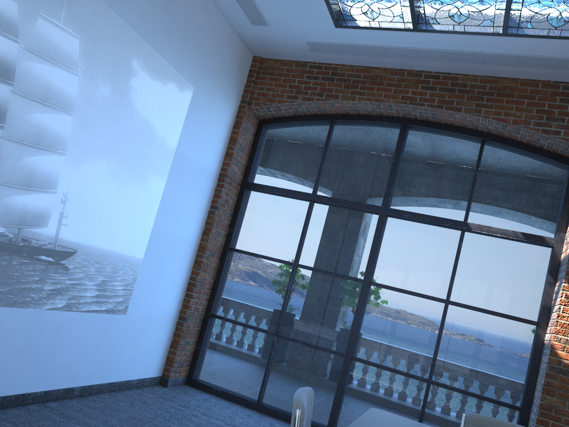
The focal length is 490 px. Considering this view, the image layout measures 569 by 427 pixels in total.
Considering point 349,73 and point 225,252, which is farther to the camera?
point 225,252

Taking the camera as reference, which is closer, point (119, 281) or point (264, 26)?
point (119, 281)

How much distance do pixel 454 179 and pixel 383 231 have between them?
0.94 m

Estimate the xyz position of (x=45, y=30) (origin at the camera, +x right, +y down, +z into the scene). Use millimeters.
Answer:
(-1613, -1363, 3319)

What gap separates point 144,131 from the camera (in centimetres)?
444

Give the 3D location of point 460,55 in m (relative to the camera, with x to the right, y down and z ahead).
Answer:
(1.70, -1.72, 4.77)

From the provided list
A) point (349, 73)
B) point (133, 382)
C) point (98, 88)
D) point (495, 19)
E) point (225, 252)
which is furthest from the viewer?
point (225, 252)

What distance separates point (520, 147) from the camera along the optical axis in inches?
202

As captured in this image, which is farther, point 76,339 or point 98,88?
point 76,339

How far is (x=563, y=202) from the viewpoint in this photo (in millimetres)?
4902

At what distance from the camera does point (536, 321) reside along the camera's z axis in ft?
15.7

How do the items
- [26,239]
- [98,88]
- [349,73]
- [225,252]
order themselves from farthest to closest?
[225,252] → [349,73] → [98,88] → [26,239]

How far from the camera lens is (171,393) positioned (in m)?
5.27

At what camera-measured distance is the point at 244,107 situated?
5.86m

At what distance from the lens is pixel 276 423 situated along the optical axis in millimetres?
5210

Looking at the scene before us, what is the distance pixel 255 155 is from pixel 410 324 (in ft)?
8.97

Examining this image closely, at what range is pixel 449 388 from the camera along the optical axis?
4.93 m

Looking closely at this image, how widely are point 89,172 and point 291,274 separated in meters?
2.61

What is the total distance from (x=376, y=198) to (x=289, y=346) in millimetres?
1946

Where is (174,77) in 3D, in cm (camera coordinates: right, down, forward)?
(-104, -148, 467)

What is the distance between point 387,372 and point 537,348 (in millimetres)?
1462

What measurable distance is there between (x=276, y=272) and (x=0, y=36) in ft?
12.0

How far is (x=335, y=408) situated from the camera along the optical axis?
5238mm
